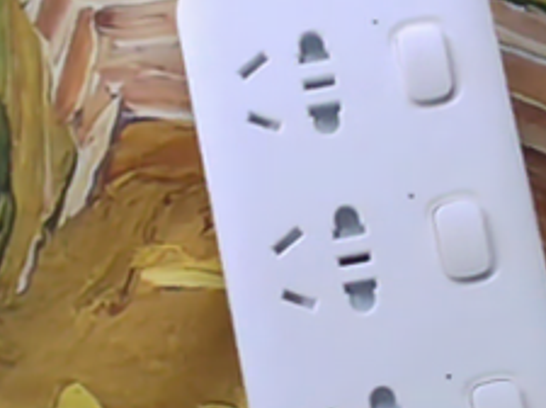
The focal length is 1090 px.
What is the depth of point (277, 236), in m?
0.245
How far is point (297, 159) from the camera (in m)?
0.247
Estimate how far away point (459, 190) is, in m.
0.247
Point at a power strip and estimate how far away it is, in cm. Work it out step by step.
Pixel: (413, 401)
Edges: (233, 313), (543, 255)
Apparent size = √((543 − 233)² + (313 − 255)²) = 315 px
Actual size ≈ 7.1 cm
Depth = focal length × actual size / apparent size = 1090 × 7.1 / 315 = 24.6 cm
